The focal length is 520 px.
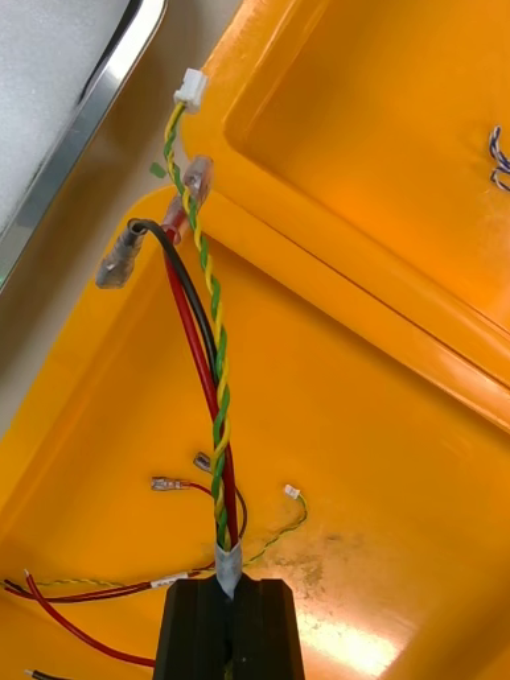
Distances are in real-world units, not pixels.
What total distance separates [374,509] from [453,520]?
0.047 meters

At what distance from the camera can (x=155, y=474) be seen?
0.294 m

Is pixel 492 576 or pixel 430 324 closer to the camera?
pixel 430 324

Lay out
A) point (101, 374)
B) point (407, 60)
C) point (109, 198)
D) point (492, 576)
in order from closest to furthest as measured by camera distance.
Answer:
point (407, 60), point (109, 198), point (101, 374), point (492, 576)

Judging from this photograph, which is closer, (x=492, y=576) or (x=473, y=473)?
(x=473, y=473)

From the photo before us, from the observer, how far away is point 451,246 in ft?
0.852

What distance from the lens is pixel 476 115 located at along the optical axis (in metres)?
0.243

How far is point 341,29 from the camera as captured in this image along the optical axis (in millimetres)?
233

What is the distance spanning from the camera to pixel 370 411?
0.283 m

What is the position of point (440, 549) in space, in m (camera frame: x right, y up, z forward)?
(0.109, -0.123, 0.309)

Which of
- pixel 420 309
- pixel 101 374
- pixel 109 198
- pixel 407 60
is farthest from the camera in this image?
pixel 101 374

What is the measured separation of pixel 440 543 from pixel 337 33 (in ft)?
0.905

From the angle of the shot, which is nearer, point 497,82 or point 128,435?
point 497,82

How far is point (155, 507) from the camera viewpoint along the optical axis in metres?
0.299

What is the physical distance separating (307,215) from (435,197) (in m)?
0.093

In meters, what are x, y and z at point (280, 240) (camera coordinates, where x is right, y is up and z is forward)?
(0.009, 0.037, 0.195)

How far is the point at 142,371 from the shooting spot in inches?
10.93

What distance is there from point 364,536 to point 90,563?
165mm

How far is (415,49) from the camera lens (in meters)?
0.235

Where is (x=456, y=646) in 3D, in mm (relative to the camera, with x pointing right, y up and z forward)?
(126, -193, 329)

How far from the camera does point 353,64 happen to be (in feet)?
0.778

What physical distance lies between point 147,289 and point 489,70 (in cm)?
18.5

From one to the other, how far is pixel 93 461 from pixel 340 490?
14.1 centimetres
